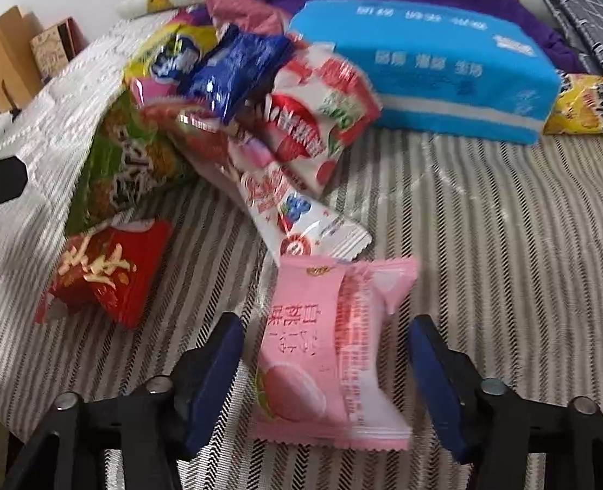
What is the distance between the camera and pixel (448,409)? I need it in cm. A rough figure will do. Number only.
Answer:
7
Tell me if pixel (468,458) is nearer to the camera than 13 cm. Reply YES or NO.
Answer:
YES
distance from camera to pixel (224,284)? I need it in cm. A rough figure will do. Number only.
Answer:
14
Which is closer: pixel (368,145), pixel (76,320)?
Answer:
pixel (76,320)
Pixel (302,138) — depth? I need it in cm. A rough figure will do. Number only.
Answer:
15
